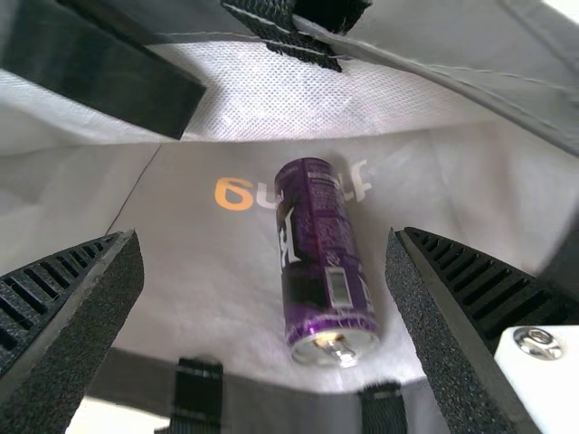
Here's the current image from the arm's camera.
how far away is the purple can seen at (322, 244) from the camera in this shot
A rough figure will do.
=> Approximately 24 cm.
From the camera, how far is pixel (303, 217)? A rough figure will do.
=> Approximately 26 cm.
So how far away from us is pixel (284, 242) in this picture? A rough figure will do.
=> Approximately 26 cm.
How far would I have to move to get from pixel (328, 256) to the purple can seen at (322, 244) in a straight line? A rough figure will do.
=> Approximately 1 cm.
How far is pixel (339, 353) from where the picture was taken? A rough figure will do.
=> Approximately 22 cm.
